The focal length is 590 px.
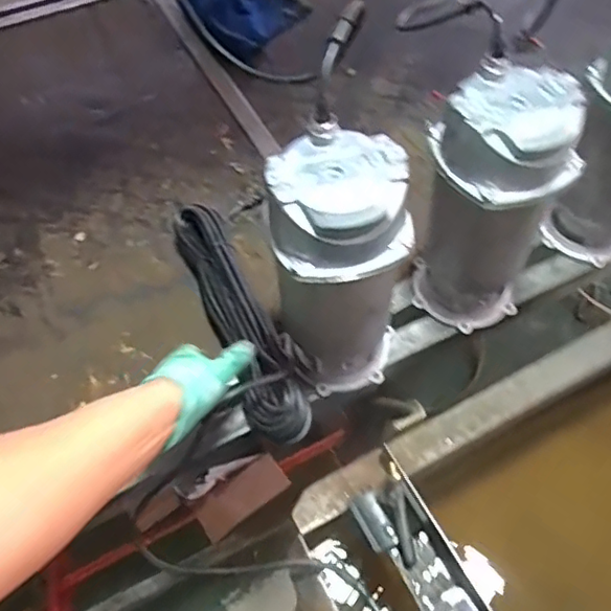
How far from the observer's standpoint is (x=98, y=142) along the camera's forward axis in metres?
0.993

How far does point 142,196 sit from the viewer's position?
3.022 feet

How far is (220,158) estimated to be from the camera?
3.118ft

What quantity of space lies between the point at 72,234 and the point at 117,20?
0.613 m

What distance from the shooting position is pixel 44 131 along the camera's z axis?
3.344 ft

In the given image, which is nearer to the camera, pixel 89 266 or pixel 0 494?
pixel 0 494

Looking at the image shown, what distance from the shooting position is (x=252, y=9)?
1174 mm

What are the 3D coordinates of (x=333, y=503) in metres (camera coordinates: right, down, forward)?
(0.030, 0.216, 0.636)

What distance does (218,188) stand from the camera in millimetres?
910

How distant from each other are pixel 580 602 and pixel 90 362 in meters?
0.714

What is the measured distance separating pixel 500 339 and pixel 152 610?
1.166 m

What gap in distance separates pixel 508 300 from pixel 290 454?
72.4 cm

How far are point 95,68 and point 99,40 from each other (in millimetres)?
112

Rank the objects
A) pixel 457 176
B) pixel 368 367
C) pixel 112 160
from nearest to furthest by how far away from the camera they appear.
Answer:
1. pixel 457 176
2. pixel 368 367
3. pixel 112 160

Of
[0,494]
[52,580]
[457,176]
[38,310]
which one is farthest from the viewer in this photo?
[52,580]

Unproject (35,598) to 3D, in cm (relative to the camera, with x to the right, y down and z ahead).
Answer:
(-60.3, 65.5, 130.6)

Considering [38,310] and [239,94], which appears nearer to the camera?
[38,310]

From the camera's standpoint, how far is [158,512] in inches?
51.23

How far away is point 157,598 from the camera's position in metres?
1.326

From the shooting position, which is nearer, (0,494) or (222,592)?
(0,494)

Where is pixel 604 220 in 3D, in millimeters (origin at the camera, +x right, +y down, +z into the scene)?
(389, -111, 762)

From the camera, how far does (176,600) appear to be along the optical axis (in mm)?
1321

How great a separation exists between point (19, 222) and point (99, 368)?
0.305m
